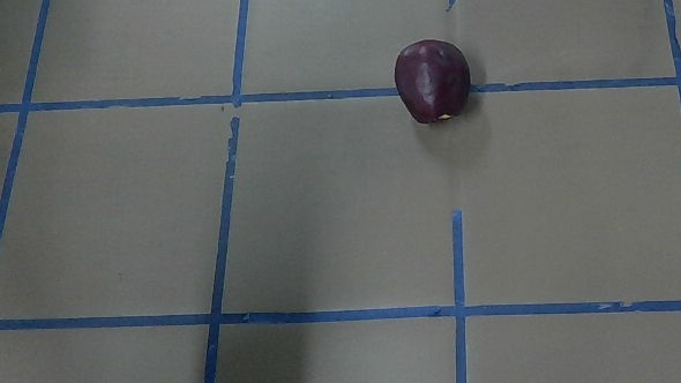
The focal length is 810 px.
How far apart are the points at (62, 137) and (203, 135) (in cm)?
15.7
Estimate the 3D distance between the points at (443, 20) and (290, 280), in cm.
33.2
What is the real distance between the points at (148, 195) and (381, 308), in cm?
28.0
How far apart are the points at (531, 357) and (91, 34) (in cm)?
61.5
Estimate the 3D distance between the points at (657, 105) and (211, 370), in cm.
52.7
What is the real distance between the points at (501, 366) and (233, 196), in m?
0.325
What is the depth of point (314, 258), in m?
0.819
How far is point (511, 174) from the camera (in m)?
0.839
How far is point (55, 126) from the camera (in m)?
0.896
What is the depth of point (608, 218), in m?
0.818
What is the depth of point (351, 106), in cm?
88.0
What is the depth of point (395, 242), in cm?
81.9
